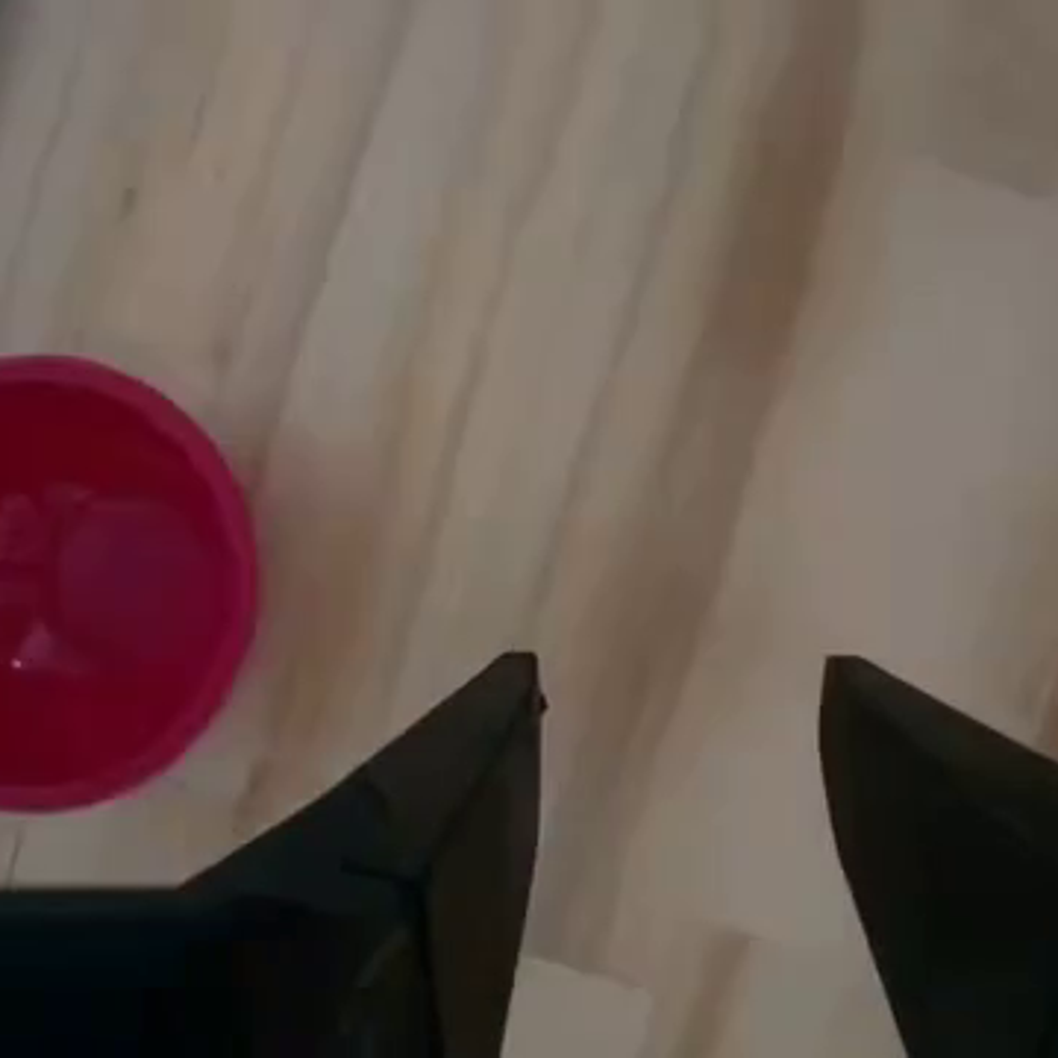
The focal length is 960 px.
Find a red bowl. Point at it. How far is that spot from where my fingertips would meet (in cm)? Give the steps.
Where the fingertips would meet: pixel (704, 704), depth ~ 11.0 cm
Red bowl: pixel (30, 571), depth ~ 27.7 cm
Ahead = object depth - fingertip depth = 27.7 - 11.0 = 16.7 cm
Right of the fingertips ~ -18.2 cm
Down from the fingertips ~ -0.9 cm
Straight-line distance = sqrt(ahead**2 + right**2 + down**2) = sqrt(16.7**2 + (-18.2)**2 + (-0.9)**2) = 24.7 cm
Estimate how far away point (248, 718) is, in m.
0.29
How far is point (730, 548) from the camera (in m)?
0.29
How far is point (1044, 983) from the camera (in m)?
0.07
